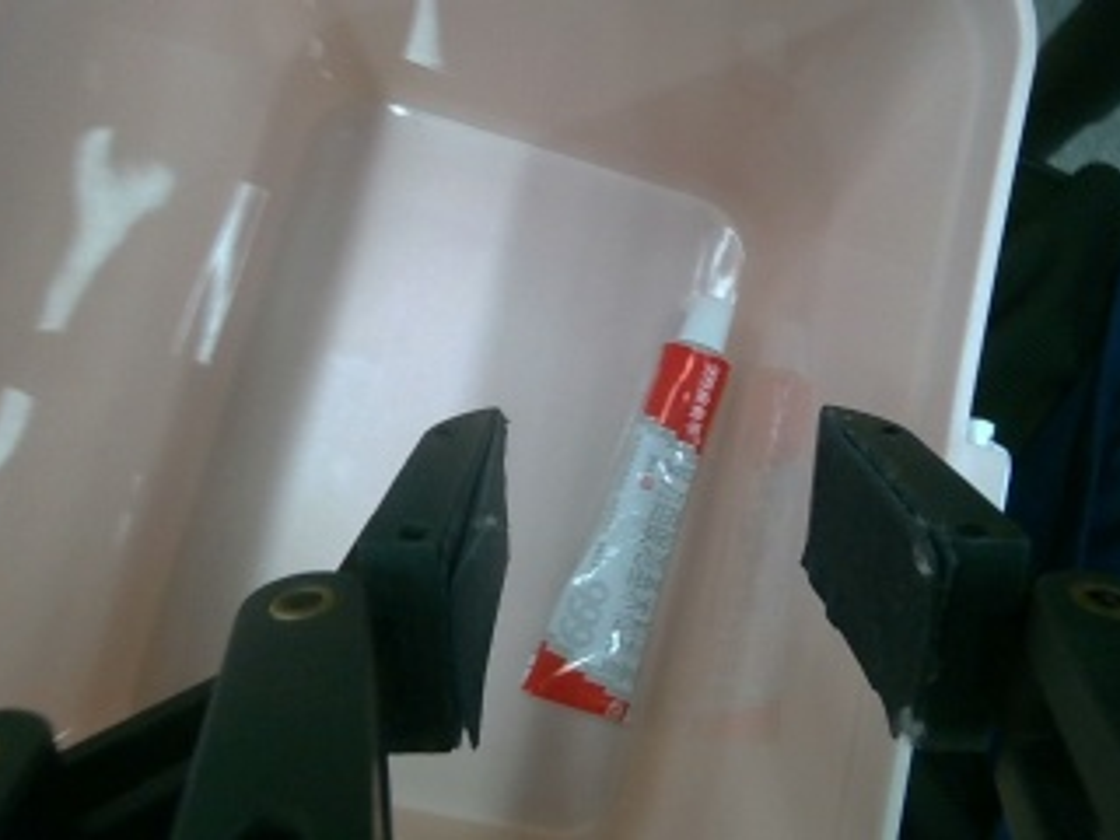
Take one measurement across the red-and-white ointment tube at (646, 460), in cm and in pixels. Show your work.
Physical size ≈ 12.9 cm
Endpoints: (574, 704), (696, 295)
Apparent size = sqrt((696 - 574)^2 + (704 - 295)^2) = 427 px
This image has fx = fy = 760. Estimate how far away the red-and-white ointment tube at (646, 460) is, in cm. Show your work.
Distance = focal length * physical size / apparent size = 760 * 12.9 / 427 = 23.0 cm
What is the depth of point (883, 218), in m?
0.163
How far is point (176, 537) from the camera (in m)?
0.210
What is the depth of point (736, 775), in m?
0.174
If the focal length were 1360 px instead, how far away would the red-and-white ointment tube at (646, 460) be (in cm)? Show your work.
Distance = focal length * physical size / apparent size = 1360 * 12.9 / 427 = 41.1 cm
